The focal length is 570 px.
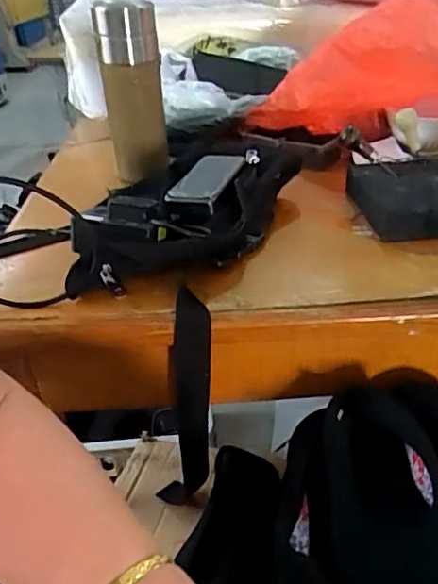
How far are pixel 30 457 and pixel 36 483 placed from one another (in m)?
0.017

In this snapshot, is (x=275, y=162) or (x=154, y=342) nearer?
(x=154, y=342)

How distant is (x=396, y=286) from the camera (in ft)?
1.645

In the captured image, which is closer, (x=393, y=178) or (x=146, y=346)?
(x=146, y=346)

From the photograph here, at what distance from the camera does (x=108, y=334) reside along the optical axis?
1.607ft

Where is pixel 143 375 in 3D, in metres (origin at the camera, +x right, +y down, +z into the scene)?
(-0.070, 0.079, 0.528)

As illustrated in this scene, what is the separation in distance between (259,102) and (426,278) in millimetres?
399

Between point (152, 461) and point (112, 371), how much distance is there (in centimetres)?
24.0

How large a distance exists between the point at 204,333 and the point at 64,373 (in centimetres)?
13.8

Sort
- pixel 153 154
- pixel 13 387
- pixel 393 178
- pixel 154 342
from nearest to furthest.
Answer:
pixel 13 387 → pixel 154 342 → pixel 393 178 → pixel 153 154

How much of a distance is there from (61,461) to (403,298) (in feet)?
1.028

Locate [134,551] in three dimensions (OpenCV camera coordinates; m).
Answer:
(-0.045, 0.139, 0.293)

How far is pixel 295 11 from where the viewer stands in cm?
92.3

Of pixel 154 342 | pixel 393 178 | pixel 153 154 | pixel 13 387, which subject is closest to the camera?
pixel 13 387

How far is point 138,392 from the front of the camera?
1.777 ft

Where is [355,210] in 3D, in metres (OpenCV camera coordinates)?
(0.152, -0.089, 0.636)

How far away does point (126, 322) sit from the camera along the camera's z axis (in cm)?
48.8

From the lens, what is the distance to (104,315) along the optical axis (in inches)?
19.52

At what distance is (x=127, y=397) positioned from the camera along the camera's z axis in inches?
21.59

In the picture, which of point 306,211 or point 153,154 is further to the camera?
point 153,154

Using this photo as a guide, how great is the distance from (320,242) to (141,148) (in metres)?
0.290

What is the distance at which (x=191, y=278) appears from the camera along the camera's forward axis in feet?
1.715

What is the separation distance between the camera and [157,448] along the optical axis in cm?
74.1
